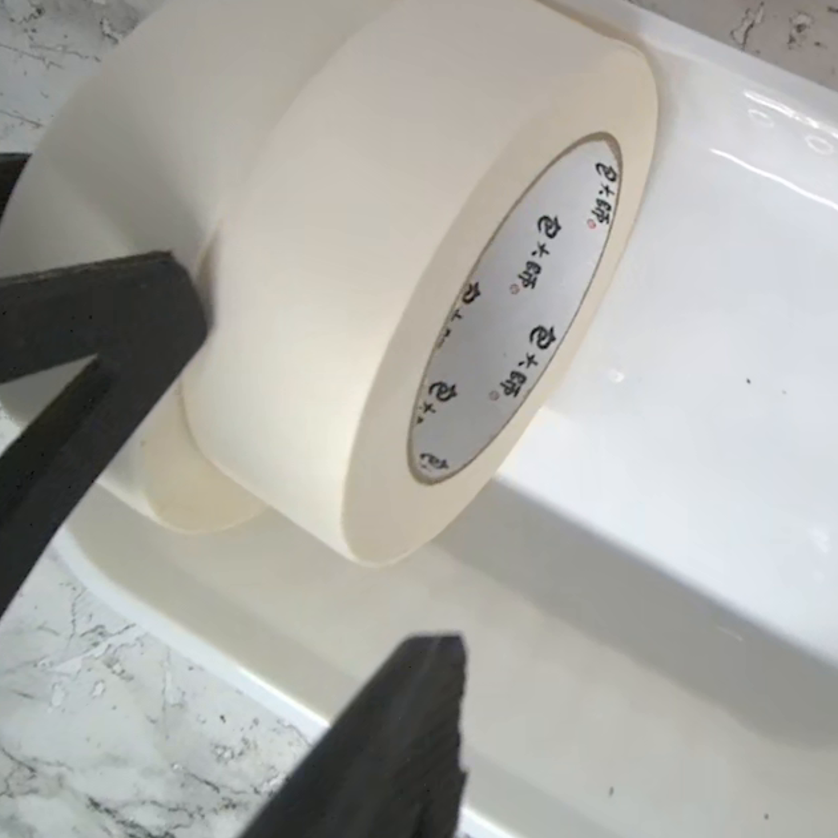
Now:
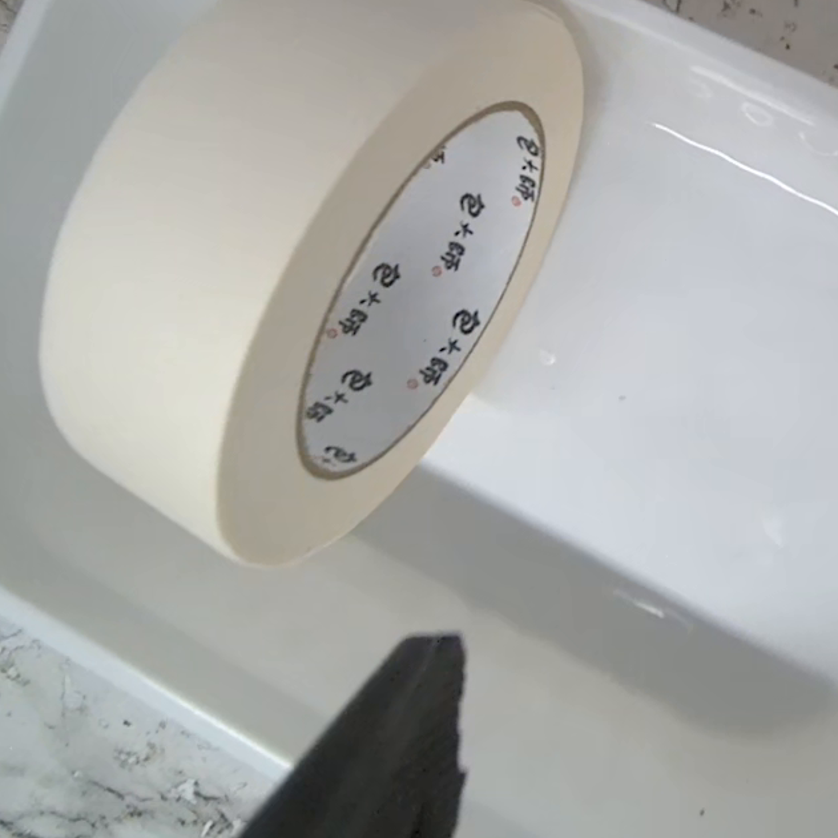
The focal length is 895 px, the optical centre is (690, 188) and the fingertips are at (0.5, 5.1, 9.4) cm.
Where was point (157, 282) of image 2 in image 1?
[296, 301]
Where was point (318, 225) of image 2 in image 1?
[444, 248]
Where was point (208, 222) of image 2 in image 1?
[346, 245]
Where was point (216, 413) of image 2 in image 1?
[349, 420]
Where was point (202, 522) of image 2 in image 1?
[326, 523]
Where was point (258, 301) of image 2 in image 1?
[391, 318]
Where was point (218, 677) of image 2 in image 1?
[318, 676]
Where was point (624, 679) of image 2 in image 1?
[688, 687]
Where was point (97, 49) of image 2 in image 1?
[212, 84]
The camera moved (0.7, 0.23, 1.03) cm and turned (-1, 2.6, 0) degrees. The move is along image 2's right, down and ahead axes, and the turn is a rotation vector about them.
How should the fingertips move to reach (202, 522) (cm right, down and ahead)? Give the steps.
Same point in image 1: (326, 523)
Lens distortion: small
Corrected for the turn = (326, 523) rotated by (1, -2.6, 0) degrees = (280, 512)
Parallax in x = 280 − 202 = 78 px
Pixels from centre = 280 − 690 = -410 px
Depth = (focal length × move right − pixels from centre × move ahead) ÷ parallax = (895 × 0.7 − (-410) × 1.03) ÷ 78 = (626.5 − (-422.3)) ÷ 78 = 1048.8 ÷ 78 = 13.4 cm
Right of the camera ≈ -7.3 cm
Down from the camera ≈ 4.7 cm
Offset = (right, down, depth) − fingertips = (-7.3, 4.7, 13.4) − (0.5, 5.1, 9.4) = (-7.8, -0.4, 4.0) cm
Would closing now pinch that exact spot? no
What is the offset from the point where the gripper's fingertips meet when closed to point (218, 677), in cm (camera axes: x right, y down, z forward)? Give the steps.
Same point in image 1: (318, 676)
Lens distortion: small
Corrected for the turn = (318, 676) rotated by (1, -2.6, 0) degrees = (273, 665)
Parallax in x = 273 − 218 = 55 px
Pixels from centre = 273 − 690 = -417 px
Depth = (focal length × move right − pixels from centre × move ahead) ÷ parallax = (895 × 0.7 − (-417) × 1.03) ÷ 55 = (626.5 − (-429.51)) ÷ 55 = 1056.01 ÷ 55 = 19.2 cm
Right of the camera ≈ -10.1 cm
Down from the camera ≈ 9.8 cm
Offset = (right, down, depth) − fingertips = (-10.1, 9.8, 19.2) − (0.5, 5.1, 9.4) = (-10.6, 4.7, 9.8) cm
Would closing now pinch that exact spot? no
